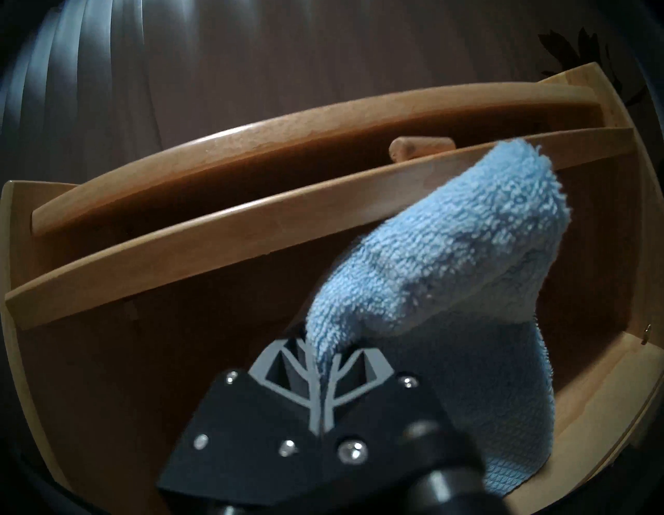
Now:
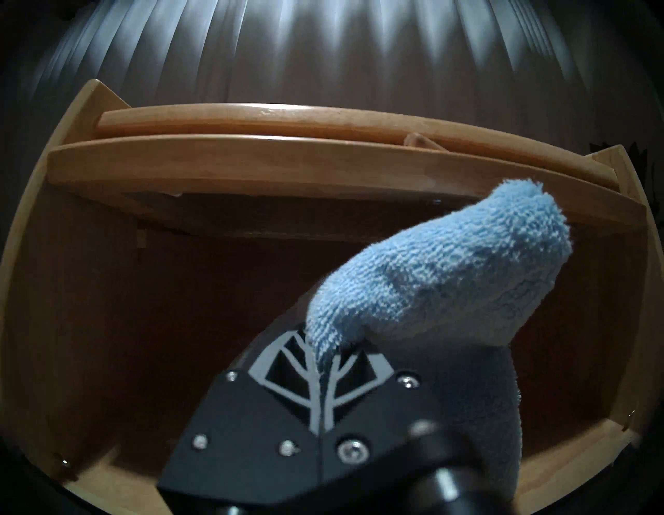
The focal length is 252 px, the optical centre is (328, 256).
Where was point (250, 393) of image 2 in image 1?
on the gripper
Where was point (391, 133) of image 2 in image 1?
[363, 127]
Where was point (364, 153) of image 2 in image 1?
[351, 190]
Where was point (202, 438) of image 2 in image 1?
on the gripper
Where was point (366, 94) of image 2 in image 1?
[294, 35]
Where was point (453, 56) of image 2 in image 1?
out of view
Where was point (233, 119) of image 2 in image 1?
[176, 173]
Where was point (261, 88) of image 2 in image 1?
[181, 66]
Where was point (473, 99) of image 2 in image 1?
[407, 11]
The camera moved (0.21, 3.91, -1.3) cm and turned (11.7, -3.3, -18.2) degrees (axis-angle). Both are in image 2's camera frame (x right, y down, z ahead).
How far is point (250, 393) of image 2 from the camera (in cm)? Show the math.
Match in image 1: it moves with the camera, so can't triangulate
Estimated depth ≈ 7.1 cm
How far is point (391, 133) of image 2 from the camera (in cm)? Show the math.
Match in image 1: (363, 127)
Lens distortion: small
Corrected for the turn = (363, 127) rotated by (-11.7, 3.3, 18.2) degrees = (403, 203)
Parallax in y = 203 - 133 = 70 px
Pixels from centre = 203 - 256 = -53 px
Depth = (focal length × move down - pixels from centre × move ahead) / parallax = (252 × 3.91 - (-53) × (-1.3)) / 70 = (985.32 - 68.9) / 70 = 916.42 / 70 = 13.1 cm
